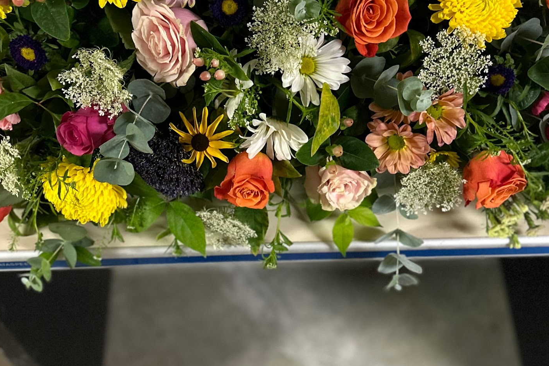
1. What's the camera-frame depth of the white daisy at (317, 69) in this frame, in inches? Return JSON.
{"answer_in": 30.2}
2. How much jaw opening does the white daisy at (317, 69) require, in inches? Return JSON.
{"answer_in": 2.2}
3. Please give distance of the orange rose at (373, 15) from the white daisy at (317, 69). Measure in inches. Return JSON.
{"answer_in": 2.6}
